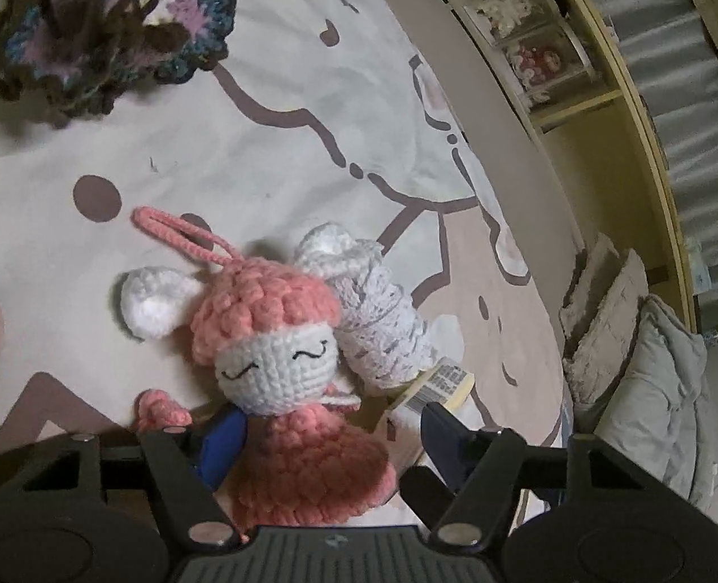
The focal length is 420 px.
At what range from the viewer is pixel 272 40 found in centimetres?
23.0

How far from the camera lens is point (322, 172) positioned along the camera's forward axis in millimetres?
240

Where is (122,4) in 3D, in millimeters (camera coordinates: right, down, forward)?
(-67, -86, 88)

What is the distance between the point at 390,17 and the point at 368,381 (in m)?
0.398

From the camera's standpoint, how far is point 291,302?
12.1 centimetres

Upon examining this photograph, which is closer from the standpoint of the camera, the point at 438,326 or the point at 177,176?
the point at 177,176

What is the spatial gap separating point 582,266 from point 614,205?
1.207 ft

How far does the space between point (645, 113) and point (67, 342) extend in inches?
41.82

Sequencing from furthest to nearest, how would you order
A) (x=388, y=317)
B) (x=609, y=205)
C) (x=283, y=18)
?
(x=609, y=205)
(x=283, y=18)
(x=388, y=317)

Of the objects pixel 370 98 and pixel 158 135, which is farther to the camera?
pixel 370 98

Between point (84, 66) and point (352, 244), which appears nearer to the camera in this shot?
point (84, 66)

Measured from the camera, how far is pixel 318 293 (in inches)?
4.99

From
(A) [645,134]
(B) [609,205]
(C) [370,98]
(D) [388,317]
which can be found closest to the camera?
(D) [388,317]

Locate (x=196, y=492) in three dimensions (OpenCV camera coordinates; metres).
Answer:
(-0.030, 0.038, 0.069)

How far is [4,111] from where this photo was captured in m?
0.095

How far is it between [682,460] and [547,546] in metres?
0.932

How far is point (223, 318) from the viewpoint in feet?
0.401

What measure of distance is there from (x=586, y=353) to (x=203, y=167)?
2.457ft

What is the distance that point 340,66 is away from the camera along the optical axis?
0.296 metres

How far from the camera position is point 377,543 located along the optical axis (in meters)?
0.058

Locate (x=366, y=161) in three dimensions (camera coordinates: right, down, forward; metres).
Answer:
(0.006, -0.091, 0.284)

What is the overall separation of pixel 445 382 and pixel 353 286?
0.071 metres

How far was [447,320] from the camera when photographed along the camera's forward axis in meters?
0.317
